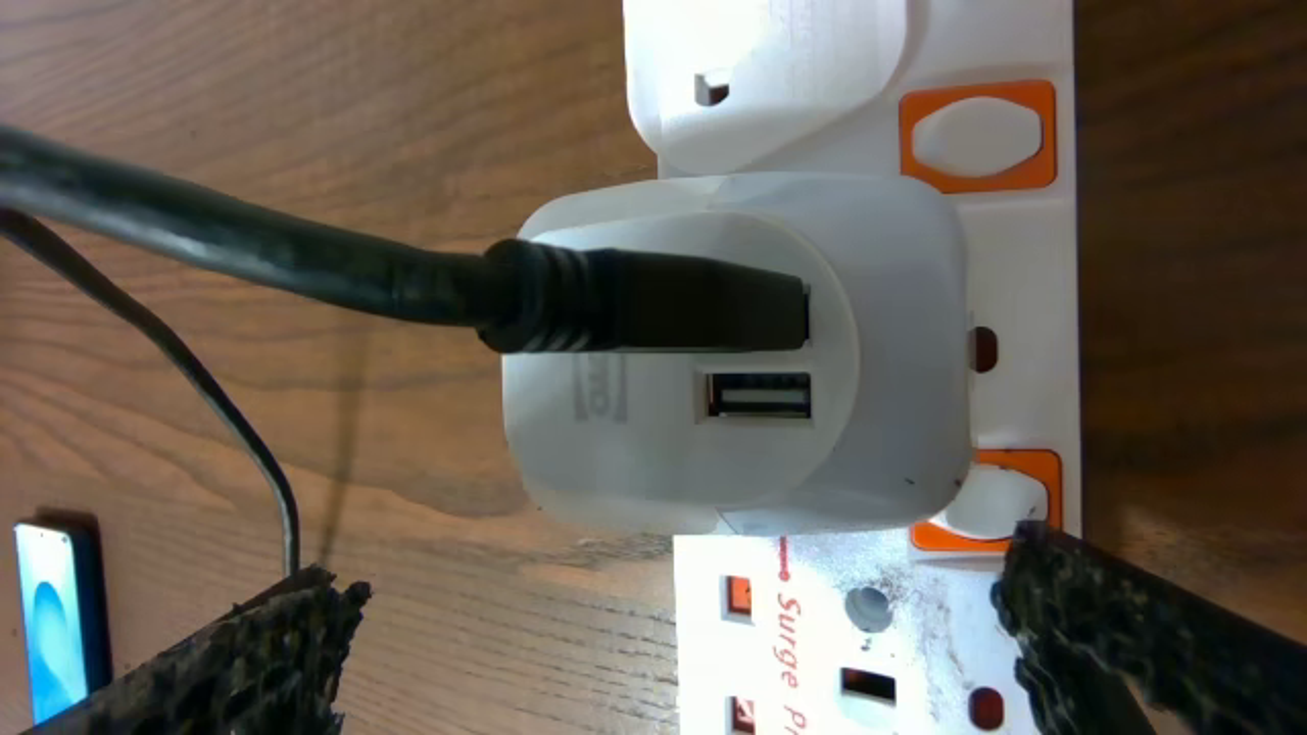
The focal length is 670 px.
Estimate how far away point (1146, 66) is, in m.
0.105
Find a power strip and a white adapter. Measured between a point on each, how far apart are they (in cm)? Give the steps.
Power strip: at (920, 88), depth ≈ 9.7 cm
White adapter: at (805, 439), depth ≈ 7.7 cm
Difference across the image ≈ 5.4 cm
Depth difference = 9.7 - 7.7 = 2.0 cm
Straight-line distance = √(difference across the image² + depth difference²) = √(5.4² + 2.0²) = 5.8 cm
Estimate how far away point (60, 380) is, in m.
0.314
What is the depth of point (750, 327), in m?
0.064
